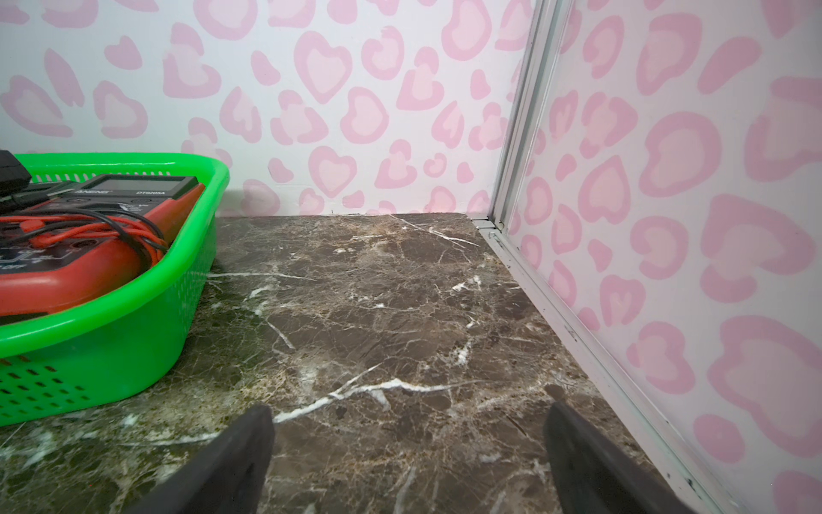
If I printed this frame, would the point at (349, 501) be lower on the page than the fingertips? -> Yep
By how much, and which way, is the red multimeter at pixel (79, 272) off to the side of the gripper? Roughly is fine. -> Left 7 inches
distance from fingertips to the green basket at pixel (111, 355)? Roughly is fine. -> Approx. 8 inches
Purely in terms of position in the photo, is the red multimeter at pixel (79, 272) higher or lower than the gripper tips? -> Higher
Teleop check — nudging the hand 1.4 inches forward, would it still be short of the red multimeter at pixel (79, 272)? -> Yep
